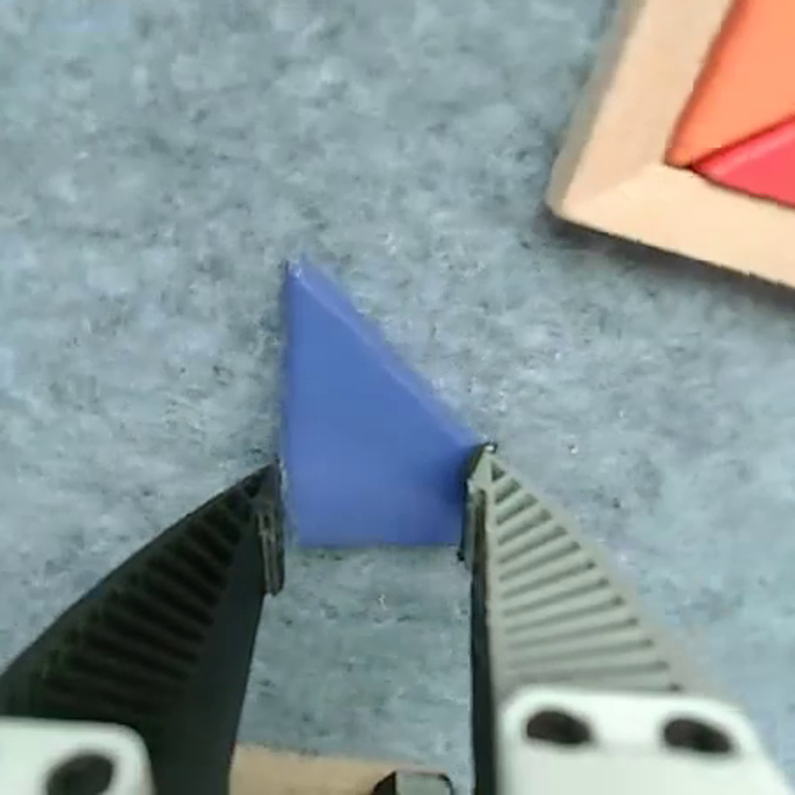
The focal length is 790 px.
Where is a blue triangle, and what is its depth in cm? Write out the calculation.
Pixel: (356, 415)
Edges: (281, 403), (446, 405)
Apparent size = √((446 - 281)² + (405 - 403)²) = 165 px
Physical size ≈ 2.5 cm
Distance from the camera = focal length · physical size / apparent size = 790 · 2.5 / 165 = 12.0 cm
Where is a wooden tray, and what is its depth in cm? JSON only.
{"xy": [625, 129], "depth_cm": 9.7}
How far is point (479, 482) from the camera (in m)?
0.115
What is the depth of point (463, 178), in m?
0.109
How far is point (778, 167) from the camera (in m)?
0.099
